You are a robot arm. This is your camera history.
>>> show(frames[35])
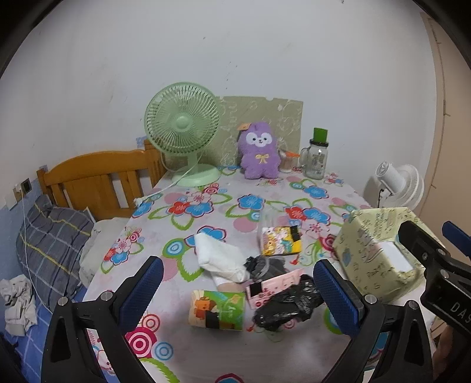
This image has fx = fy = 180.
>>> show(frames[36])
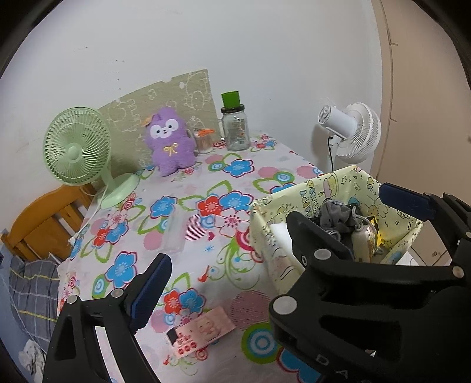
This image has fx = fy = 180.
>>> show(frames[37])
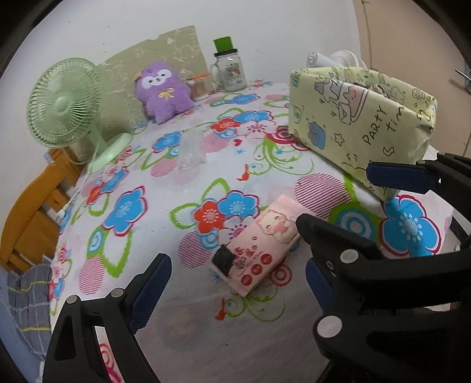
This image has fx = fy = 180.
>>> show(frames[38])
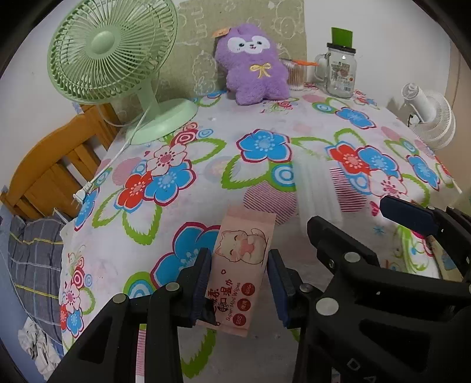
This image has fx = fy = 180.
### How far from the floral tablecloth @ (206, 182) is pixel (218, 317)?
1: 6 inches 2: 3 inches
1

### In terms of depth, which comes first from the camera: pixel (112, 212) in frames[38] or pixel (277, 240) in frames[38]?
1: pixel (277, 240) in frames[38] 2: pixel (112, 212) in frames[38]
1

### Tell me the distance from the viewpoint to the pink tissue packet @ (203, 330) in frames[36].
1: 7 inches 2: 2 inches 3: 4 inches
1

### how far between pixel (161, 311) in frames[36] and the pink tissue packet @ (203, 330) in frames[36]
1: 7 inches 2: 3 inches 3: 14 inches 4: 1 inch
2

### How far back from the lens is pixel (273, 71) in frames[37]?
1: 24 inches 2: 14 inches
1

